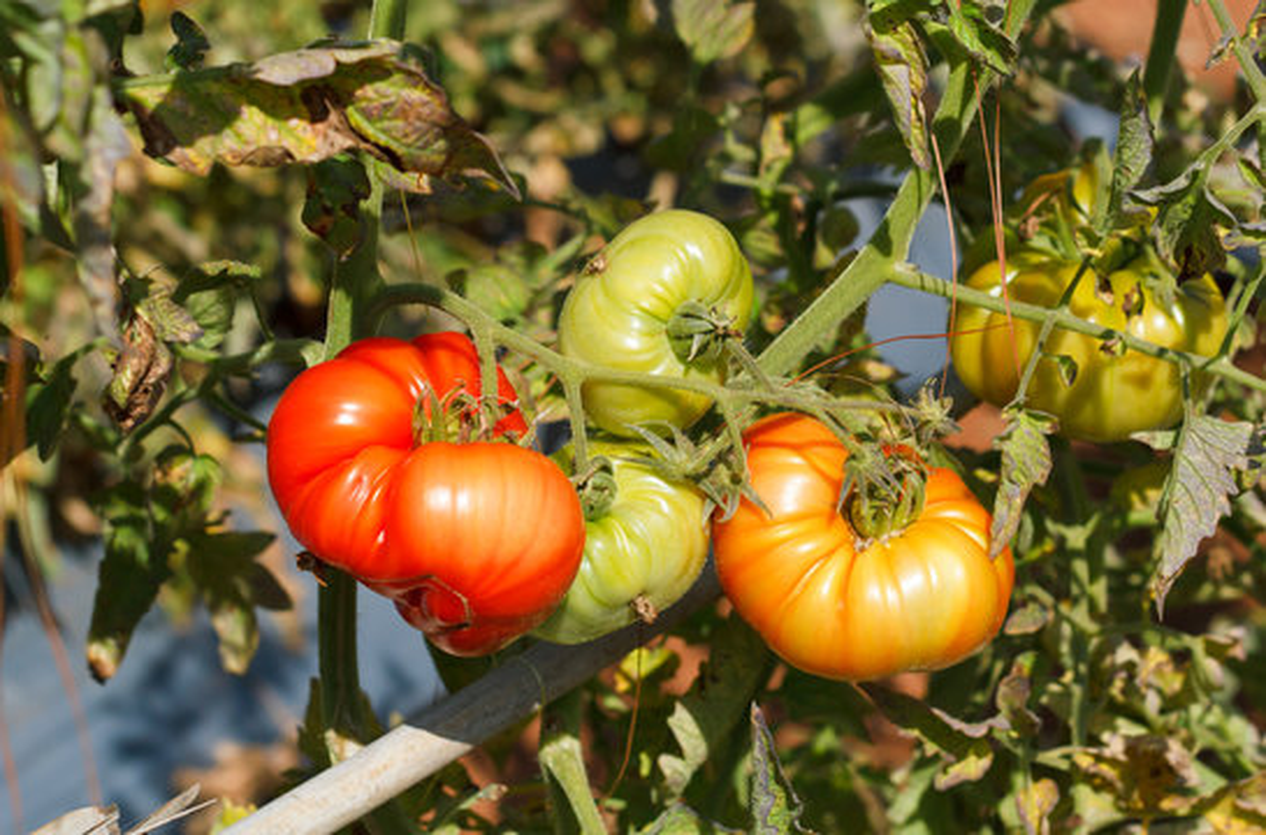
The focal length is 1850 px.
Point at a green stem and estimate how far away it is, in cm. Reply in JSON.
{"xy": [604, 372], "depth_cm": 46.8}
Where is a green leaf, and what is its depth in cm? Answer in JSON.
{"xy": [311, 114], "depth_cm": 42.7}
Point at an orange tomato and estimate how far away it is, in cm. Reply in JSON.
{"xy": [852, 571], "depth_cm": 46.4}
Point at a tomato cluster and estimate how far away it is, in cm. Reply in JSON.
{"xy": [624, 497], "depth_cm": 46.7}
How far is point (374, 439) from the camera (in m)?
0.45
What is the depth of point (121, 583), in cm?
56.3
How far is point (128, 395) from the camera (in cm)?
46.4
